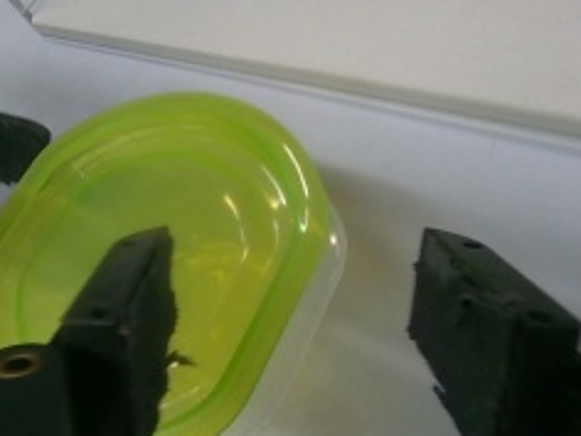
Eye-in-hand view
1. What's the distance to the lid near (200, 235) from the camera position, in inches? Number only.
5.4
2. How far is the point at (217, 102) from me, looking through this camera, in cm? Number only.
14.6
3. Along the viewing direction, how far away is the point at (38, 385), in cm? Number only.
6.0
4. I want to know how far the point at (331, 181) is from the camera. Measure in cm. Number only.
20.1
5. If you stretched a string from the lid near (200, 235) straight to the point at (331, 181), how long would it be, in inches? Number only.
3.0
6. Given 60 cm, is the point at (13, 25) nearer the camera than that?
Yes.
